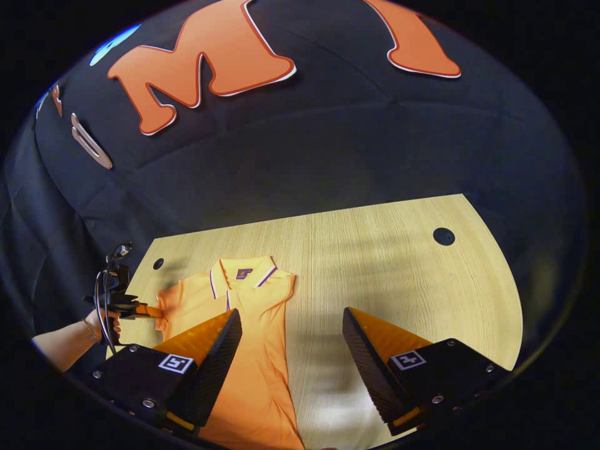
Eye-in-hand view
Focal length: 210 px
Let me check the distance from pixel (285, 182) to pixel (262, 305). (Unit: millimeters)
Straight line: 302 mm.

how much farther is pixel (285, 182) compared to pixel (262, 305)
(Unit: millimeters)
Pixel (285, 182) is 91 mm farther back.

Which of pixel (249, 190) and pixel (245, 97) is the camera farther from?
It's pixel (249, 190).

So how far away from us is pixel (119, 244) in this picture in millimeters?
Approximately 652 mm.

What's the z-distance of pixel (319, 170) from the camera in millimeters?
Around 414 mm.

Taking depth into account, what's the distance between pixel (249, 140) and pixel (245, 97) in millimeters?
My estimate is 101 mm.

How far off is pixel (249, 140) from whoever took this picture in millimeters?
Roughly 352 mm from the viewpoint.

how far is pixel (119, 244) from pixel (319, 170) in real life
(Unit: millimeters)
I'd say 947 mm.

